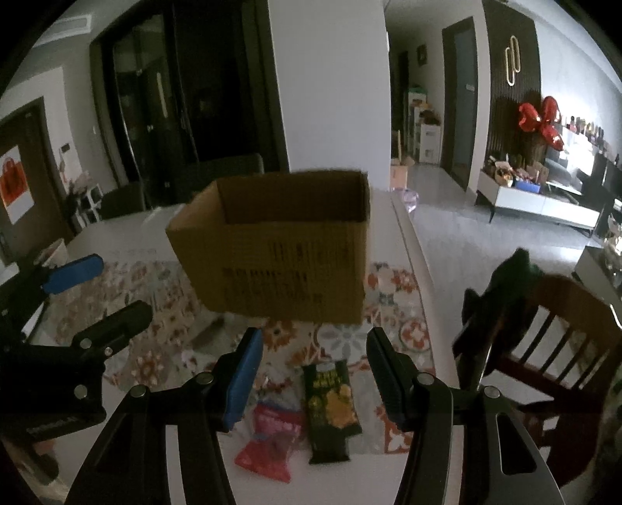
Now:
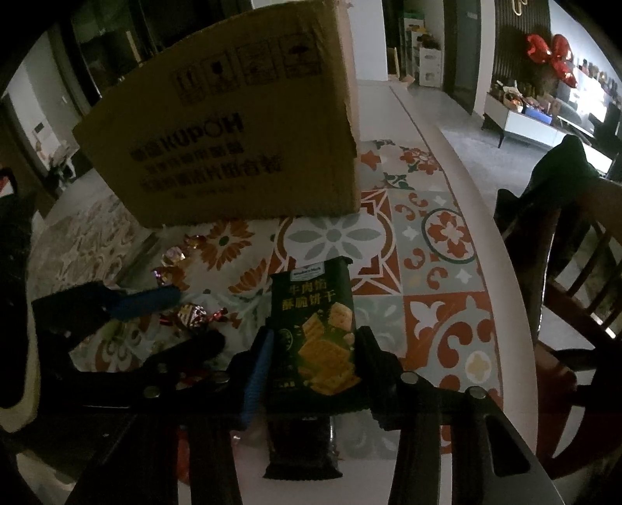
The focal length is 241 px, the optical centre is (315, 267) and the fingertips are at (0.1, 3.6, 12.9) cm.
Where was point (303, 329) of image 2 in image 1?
[326, 396]
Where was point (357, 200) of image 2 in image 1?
[362, 316]
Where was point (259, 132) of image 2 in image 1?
[314, 283]
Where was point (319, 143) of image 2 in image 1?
[345, 293]
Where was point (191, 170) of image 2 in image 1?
[265, 290]
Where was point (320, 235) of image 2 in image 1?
[339, 335]
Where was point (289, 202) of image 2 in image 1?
[322, 316]
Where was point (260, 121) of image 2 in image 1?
[316, 279]
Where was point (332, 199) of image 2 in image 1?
[348, 318]
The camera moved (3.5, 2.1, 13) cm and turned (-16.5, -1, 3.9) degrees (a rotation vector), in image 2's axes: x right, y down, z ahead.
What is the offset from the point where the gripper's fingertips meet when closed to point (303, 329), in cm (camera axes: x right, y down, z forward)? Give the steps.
Match in image 1: (326, 396)
Lens distortion: too large to triangulate
Estimated depth ≈ 11.4 cm
Right of the camera = (x - centre x) * depth / focal length = (303 - 315) * 11.4 / 241 = -0.6 cm
Down from the camera = (y - centre y) * depth / focal length = (329 - 267) * 11.4 / 241 = 2.9 cm
From the fingertips = (right, down, depth) - fingertips = (-0.6, 2.9, 11.4) - (0.1, 3.6, 12.9) = (-0.7, -0.7, -1.5) cm
Would the fingertips close on that exact spot? maybe
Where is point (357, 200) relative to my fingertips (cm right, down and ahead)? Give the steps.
Match in image 1: (362, 316)
Lens distortion: too large to triangulate
Estimated depth ≈ 16.6 cm
Right of the camera ≈ 3.0 cm
Down from the camera ≈ -4.8 cm
From the fingertips = (right, down, depth) - fingertips = (3.0, -4.8, 16.6) - (0.1, 3.6, 12.9) = (2.9, -8.4, 3.7) cm
Would the fingertips close on that exact spot? no
